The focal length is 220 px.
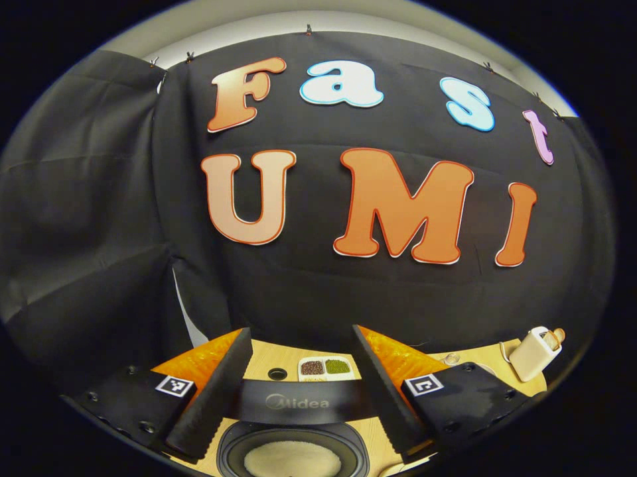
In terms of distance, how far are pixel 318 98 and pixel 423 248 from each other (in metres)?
0.54

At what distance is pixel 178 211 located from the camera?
63.3 centimetres

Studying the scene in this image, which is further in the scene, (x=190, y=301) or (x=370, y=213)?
(x=190, y=301)

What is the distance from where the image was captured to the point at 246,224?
59.1 cm

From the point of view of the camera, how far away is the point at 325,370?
19.95 inches

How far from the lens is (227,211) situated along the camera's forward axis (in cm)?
59.3

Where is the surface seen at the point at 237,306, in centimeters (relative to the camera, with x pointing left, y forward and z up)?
(30.1, 72.3, -29.4)

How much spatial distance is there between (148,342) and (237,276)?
48.7 centimetres

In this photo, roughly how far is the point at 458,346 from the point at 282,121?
1.04m

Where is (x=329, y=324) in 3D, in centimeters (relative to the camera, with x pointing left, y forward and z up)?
(-4.0, 62.8, -31.4)

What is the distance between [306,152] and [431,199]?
34.5 centimetres

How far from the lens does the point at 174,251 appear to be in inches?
26.45

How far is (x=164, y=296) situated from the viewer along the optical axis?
630 mm

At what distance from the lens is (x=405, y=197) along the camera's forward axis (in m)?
0.49

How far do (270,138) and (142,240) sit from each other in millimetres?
572

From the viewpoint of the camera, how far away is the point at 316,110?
0.47 m

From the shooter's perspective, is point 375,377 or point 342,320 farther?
point 342,320

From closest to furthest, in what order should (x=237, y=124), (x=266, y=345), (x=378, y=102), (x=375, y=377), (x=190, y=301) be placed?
(x=375, y=377)
(x=378, y=102)
(x=237, y=124)
(x=266, y=345)
(x=190, y=301)

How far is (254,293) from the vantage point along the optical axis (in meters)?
0.66

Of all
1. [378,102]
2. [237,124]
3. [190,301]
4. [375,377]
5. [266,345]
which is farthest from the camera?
[190,301]

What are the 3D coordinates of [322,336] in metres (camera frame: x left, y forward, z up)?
(-0.019, 0.646, -0.374)

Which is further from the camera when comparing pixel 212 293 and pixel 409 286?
pixel 212 293

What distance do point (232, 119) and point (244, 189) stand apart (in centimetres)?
26.3
